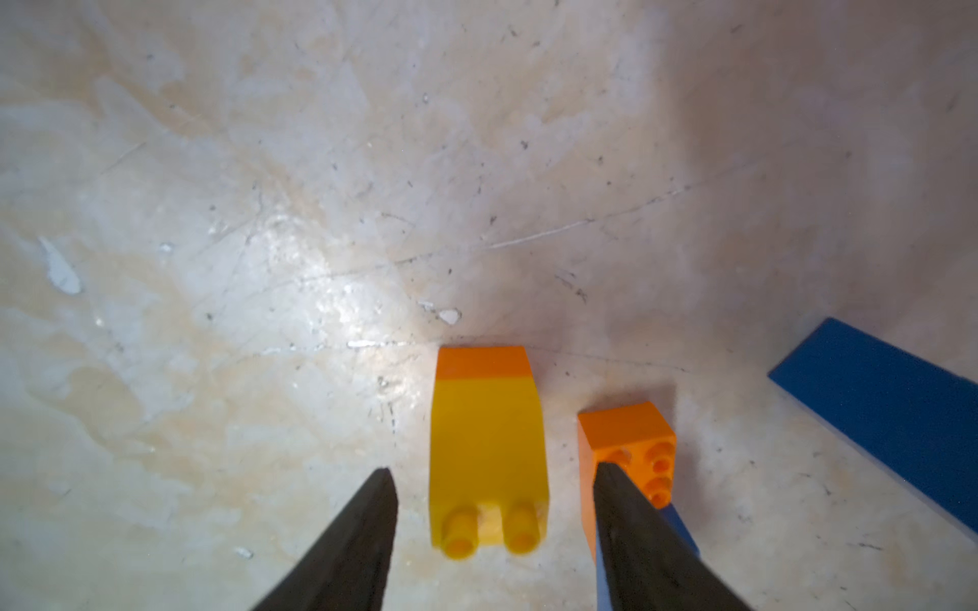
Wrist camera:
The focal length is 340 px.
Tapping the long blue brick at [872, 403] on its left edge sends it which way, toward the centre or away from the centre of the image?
away from the centre
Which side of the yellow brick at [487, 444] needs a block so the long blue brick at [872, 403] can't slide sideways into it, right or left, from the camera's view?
right
